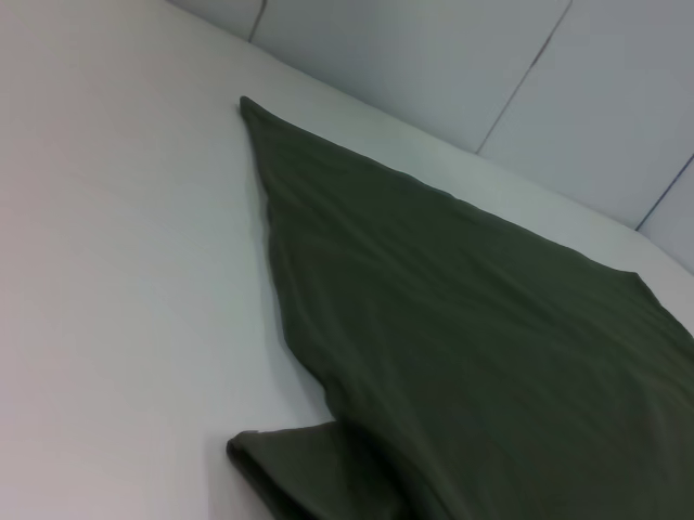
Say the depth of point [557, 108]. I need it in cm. About 105.0 cm.
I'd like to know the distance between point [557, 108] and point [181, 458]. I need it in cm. About 97.2 cm.
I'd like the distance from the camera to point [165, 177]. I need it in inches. About 15.8 in.
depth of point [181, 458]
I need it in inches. About 8.6 in.
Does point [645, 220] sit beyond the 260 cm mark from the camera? Nope.
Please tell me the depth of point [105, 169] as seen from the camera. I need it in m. About 0.372 m.
